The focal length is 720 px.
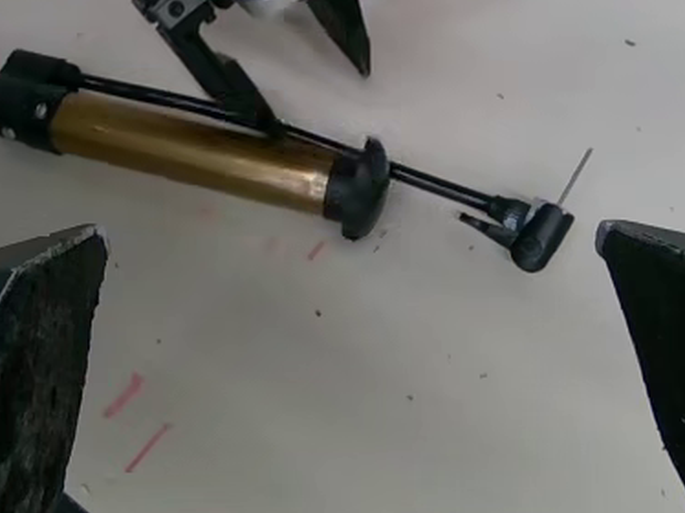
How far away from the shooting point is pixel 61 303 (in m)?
0.08

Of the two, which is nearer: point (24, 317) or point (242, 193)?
point (24, 317)

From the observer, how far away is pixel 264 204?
1.018ft

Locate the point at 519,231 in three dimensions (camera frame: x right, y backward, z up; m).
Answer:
(0.074, -0.310, 0.011)

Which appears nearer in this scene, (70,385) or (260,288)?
(70,385)

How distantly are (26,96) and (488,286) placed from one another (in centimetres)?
21.1

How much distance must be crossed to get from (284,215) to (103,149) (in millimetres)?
83

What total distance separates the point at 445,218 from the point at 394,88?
0.08m

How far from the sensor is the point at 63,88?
0.30m

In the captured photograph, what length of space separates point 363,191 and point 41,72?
15.0cm

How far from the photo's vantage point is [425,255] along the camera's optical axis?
30.7 centimetres

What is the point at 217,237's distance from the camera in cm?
29.9

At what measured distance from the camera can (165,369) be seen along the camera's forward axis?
0.27 meters

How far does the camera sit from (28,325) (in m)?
0.07

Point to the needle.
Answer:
[577, 173]

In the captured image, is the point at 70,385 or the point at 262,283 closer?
the point at 70,385

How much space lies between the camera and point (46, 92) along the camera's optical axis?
297 millimetres

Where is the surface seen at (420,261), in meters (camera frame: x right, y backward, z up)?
(0.032, -0.306, -0.002)
